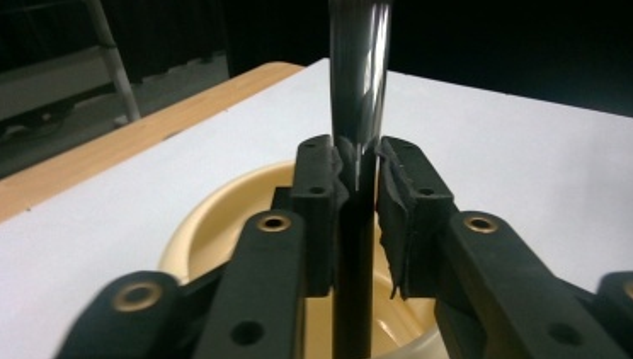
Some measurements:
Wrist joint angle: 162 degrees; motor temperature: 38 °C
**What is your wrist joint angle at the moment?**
162 degrees

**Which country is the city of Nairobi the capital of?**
Nairobi is the capital of Kenya.

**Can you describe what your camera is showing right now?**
My black gripper is holding a shiny metallic rod upright over a pale yellow bowl on a white tabletop with a wooden edge.

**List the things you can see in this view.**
I see black gripper fingers, a shiny rod, a pale yellow bowl and a white table with a wooden edge.

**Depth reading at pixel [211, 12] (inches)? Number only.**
95.1

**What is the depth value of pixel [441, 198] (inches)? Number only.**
3.0

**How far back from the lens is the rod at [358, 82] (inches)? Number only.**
3.6

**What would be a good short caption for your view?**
Gripper holding a shiny rod over a yellow bowl

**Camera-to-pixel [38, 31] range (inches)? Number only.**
57.6

